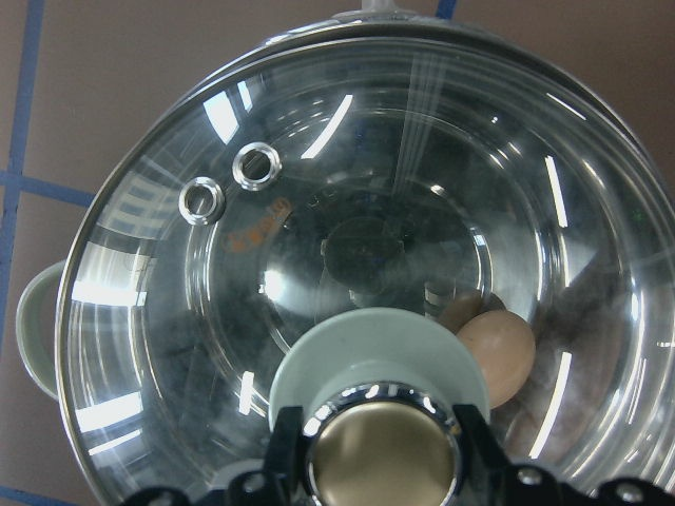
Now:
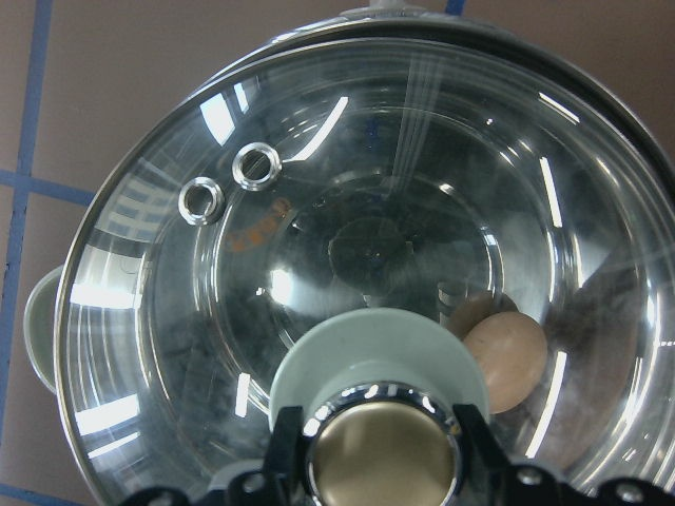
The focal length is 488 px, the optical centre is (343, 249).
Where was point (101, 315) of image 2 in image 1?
[95, 313]
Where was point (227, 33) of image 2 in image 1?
[220, 33]
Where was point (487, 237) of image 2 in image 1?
[477, 237]
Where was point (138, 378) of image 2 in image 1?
[133, 377]
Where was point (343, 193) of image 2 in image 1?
[336, 193]
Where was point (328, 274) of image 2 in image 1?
[320, 273]
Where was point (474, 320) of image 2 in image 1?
[463, 320]
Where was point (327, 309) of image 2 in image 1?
[320, 308]
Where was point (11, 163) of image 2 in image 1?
[2, 162]
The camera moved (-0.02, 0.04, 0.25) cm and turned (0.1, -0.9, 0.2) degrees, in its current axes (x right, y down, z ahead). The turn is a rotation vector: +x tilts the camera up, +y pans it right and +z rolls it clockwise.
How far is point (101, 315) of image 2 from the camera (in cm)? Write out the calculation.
In image 1: (95, 313)
Lens distortion: small
Corrected for the turn = (95, 313) rotated by (-0.1, 0.9, -0.2) degrees = (105, 314)
Parallax in x = 105 - 101 = 4 px, too small to triangulate
Depth ≈ 18.9 cm
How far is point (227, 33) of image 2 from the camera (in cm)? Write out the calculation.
In image 1: (220, 33)
Lens distortion: small
Corrected for the turn = (220, 33) rotated by (-0.1, 0.9, -0.2) degrees = (227, 35)
Parallax in y = 35 - 33 = 2 px, too small to triangulate
Depth ≈ 29.3 cm
